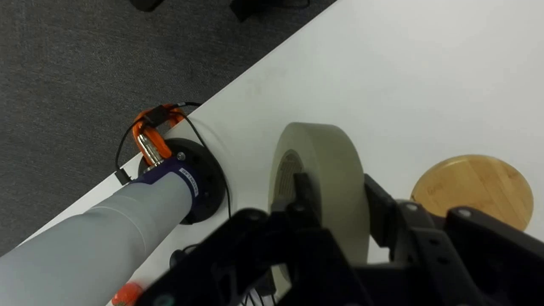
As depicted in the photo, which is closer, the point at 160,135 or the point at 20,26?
the point at 160,135

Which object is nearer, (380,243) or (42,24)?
(380,243)

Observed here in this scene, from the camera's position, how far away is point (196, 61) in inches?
50.97

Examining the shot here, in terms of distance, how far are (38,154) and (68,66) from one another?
0.52 metres

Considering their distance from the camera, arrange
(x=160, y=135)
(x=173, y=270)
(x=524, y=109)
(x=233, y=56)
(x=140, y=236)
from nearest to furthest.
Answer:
(x=173, y=270), (x=140, y=236), (x=524, y=109), (x=160, y=135), (x=233, y=56)

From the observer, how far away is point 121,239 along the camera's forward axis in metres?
0.34

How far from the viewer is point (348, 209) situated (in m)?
0.15

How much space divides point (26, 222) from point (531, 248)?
2259 mm

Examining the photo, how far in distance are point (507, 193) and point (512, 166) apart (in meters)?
0.04

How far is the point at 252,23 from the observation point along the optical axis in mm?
1211

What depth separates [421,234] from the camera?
0.10 meters

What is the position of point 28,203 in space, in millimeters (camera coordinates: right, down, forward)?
(-1347, 274, 1720)

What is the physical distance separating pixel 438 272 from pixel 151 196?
0.39 meters

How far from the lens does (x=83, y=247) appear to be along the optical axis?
30.5cm

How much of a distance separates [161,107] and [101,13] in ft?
3.56

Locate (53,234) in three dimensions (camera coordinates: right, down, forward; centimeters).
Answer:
(-21.4, 7.9, 30.4)

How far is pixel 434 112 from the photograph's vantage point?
17.49 inches

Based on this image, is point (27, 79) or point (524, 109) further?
point (27, 79)

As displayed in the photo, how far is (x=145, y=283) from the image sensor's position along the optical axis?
65.1cm

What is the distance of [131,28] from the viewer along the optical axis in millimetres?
1311

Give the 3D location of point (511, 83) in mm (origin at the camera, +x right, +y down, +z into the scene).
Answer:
(316, -94, 414)

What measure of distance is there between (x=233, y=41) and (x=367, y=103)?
0.92 metres

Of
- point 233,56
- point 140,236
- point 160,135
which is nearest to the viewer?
point 140,236
